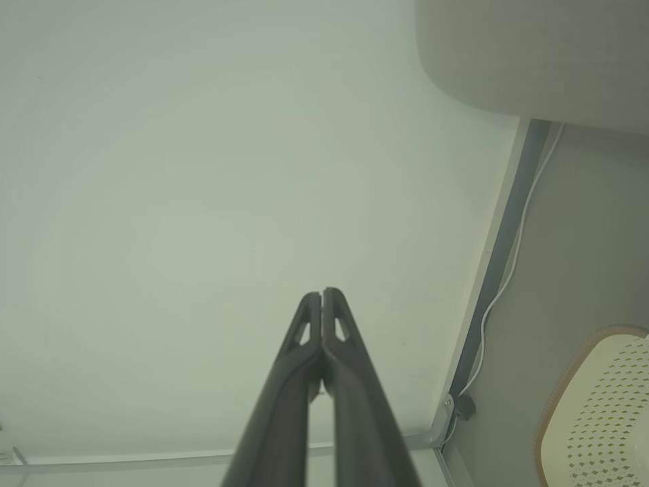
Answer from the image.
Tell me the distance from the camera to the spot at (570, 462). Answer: 441 millimeters.
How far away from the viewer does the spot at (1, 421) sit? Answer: 750 millimeters.
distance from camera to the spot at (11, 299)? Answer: 649 millimeters.
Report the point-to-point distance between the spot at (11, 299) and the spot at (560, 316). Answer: 1098 millimeters.
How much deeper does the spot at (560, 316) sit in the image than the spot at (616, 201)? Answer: 94 millimeters.
